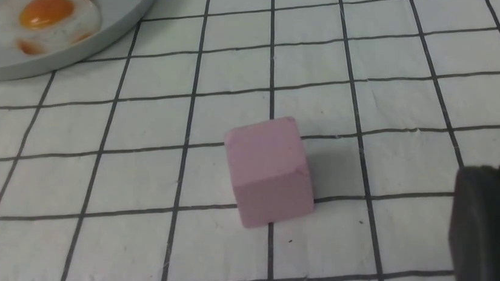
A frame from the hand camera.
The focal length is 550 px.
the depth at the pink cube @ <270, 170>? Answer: 239 mm
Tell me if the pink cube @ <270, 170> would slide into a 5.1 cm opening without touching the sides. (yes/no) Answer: yes
